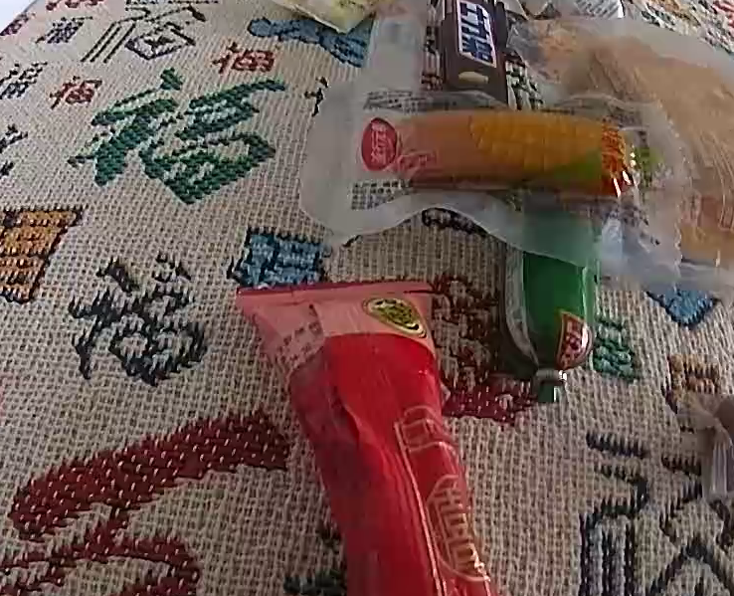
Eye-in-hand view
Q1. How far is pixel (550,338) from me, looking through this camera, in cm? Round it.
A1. 13 centimeters or so.

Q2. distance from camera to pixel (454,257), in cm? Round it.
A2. 17 centimeters, roughly.

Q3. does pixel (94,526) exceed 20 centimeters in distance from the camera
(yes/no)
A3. No

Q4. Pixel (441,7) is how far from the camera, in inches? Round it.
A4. 9 inches.

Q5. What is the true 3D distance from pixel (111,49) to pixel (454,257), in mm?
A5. Roughly 161 millimeters.

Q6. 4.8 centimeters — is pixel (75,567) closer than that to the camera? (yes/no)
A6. No

